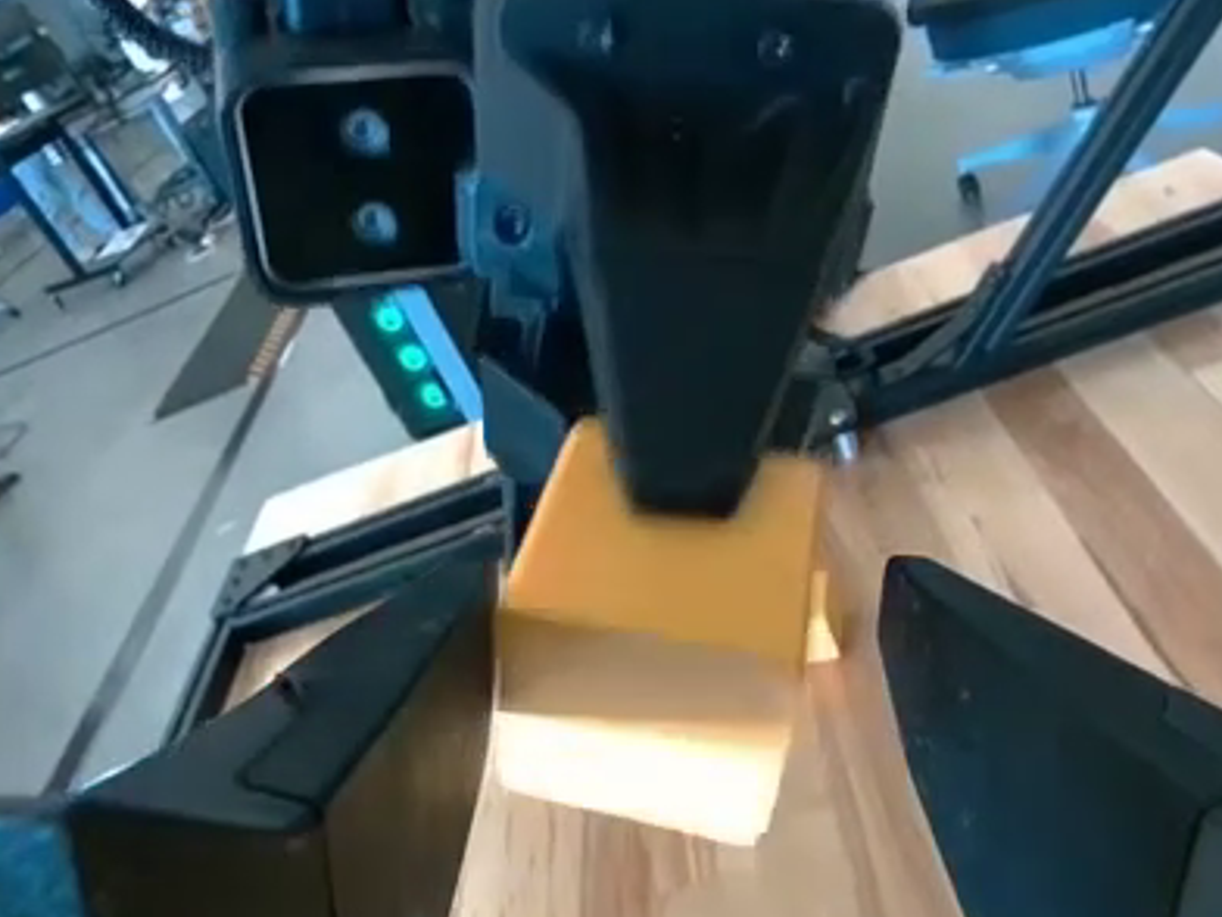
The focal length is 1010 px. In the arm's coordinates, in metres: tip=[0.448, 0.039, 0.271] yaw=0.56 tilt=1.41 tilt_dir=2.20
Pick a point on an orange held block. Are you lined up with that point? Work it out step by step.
Orange held block: at (656, 637)
Where the gripper would land if lowered straight down: (708, 606)
Offset right in the image ≈ -0.005 m
Offset up in the image ≈ -0.005 m
Image right, in the arm's axes = (cos(yaw), sin(yaw)) = (cos(0.56), sin(0.56)) = (0.847, 0.531)
Image up, in the arm's axes = (-sin(yaw), cos(yaw)) = (-0.531, 0.847)
Move = offset right · image right + offset up · image up = -0.005 · (0.847, 0.531) + (-0.005) · (-0.531, 0.847) = (-0.002, -0.007) m
Target = tip + move = (0.448, 0.039) + (-0.002, -0.007) = (0.446, 0.032) m
Distance to move = √((-0.002)² + (-0.007)²) = 0.007 m
Lined up (within 0.02 m)? 0.007 < 0.02, so yes
